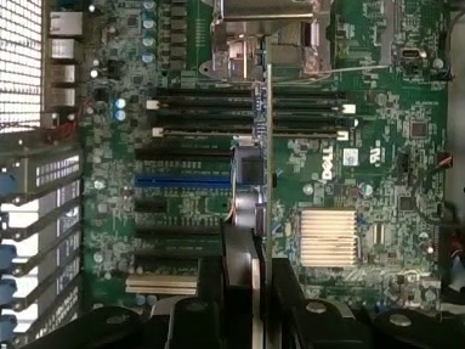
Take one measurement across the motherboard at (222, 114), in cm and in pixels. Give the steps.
True size: about 28.5 cm
Edge pixels: (79, 114), (446, 114)
Apparent size = 446 - 79 = 367 px
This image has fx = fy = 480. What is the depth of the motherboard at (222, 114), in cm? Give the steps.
Distance from the camera = focal length * true size / apparent size = 480 * 28.5 / 367 = 37.3 cm
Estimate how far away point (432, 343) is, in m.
0.092
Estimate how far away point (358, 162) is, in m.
0.371
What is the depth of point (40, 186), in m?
0.288
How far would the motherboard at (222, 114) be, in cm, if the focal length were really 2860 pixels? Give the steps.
Distance from the camera = focal length * true size / apparent size = 2860 * 28.5 / 367 = 222.1 cm
